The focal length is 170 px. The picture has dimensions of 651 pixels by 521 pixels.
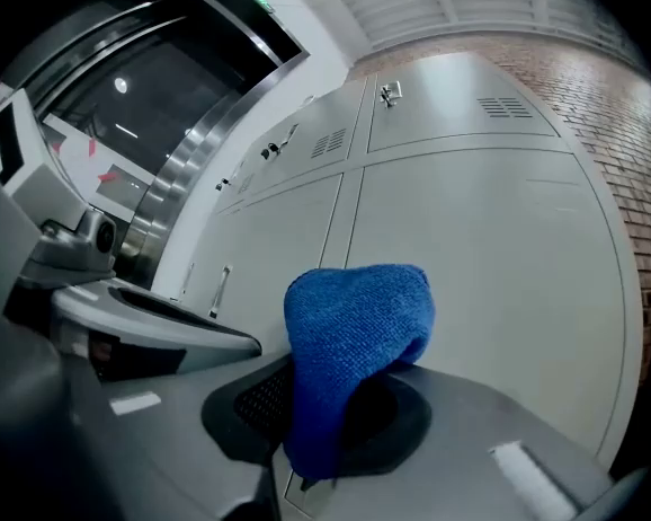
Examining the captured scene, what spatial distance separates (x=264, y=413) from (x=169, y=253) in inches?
26.07

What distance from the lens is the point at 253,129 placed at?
2.328ft

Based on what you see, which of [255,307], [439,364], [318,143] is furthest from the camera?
[318,143]

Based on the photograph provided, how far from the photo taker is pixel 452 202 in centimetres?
12.9

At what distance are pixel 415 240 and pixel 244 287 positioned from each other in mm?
240

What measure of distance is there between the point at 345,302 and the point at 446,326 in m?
0.083

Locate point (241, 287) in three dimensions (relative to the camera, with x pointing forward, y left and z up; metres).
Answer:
(0.256, 0.136, -0.042)

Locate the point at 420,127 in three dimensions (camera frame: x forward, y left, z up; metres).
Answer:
(0.179, -0.128, 0.179)

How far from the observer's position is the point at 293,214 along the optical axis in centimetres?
24.9

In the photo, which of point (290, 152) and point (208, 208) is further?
point (208, 208)

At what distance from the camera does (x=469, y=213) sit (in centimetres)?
11.7

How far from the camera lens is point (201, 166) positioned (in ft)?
1.765

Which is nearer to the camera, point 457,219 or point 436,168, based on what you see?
point 457,219

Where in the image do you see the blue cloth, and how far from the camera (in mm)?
(358, 320), 72 mm

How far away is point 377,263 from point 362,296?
7.7cm

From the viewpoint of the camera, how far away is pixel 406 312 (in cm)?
7.1

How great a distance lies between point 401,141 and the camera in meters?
0.188

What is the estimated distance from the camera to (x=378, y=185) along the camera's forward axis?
181 mm
